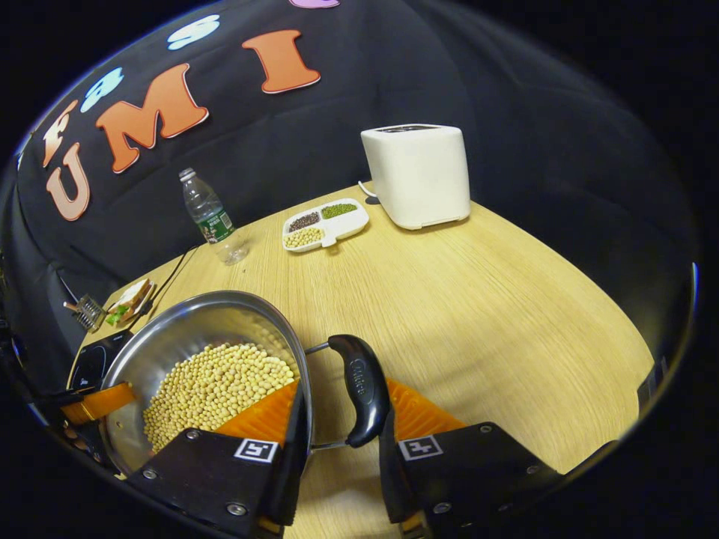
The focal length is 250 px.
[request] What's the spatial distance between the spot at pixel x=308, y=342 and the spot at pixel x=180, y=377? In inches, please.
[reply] roughly 6.3 in
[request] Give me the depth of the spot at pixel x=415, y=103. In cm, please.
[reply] Close to 53.3 cm.
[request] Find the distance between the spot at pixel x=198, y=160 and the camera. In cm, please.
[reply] Looks like 49.7 cm.
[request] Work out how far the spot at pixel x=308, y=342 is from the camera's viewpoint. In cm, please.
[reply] Close to 23.3 cm.
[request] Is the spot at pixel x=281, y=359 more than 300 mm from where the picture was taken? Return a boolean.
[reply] false
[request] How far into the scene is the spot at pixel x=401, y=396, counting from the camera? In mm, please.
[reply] It's 113 mm away.
